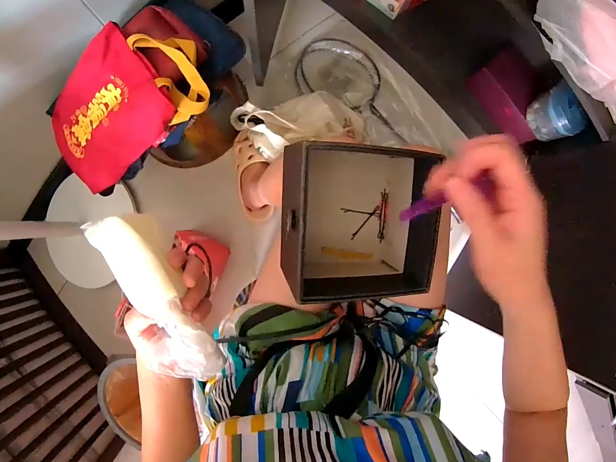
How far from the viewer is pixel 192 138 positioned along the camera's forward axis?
25.55 inches

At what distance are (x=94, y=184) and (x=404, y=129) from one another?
0.765 meters

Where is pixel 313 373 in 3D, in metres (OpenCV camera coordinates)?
(0.007, 0.161, 0.332)

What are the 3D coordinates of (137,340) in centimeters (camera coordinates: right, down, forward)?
(-15.0, 9.6, 23.7)

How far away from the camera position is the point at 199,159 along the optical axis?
29.37 inches

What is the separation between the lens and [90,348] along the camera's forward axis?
2.339 feet

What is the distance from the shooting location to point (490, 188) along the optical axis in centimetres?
17.0

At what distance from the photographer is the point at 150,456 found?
0.252 m

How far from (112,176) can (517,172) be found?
579 mm

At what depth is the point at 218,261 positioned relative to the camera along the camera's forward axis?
72.8 centimetres

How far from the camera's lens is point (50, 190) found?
72.9cm

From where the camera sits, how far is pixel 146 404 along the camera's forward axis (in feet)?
0.867

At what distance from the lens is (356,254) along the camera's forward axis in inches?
14.74

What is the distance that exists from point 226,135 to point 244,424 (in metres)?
0.675

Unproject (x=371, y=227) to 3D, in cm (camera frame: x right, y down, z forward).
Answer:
(7.6, -0.5, 37.5)
